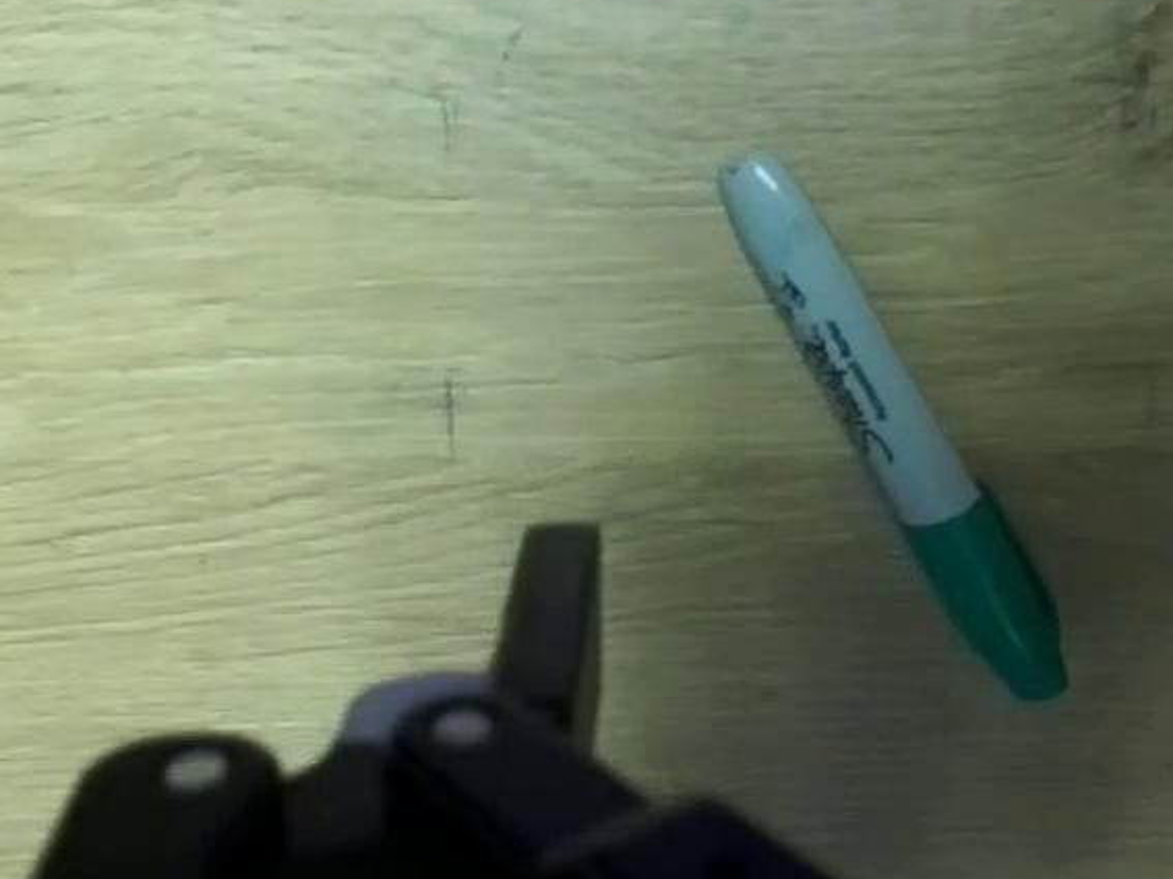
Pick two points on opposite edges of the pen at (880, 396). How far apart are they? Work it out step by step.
True size ≈ 14.0 cm
Edge pixels: (744, 158), (1052, 697)
Size in the image = √((1052 - 744)² + (697 - 158)²) = 621 px
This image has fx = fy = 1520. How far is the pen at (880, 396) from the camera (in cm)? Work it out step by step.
Depth = focal length · true size / size in the image = 1520 · 14.0 / 621 = 34.3 cm
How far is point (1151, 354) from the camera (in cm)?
33.1
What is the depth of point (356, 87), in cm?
31.4
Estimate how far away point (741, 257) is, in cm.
32.4
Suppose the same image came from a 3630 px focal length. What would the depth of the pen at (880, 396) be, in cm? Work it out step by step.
Depth = focal length · true size / size in the image = 3630 · 14.0 / 621 = 81.8 cm
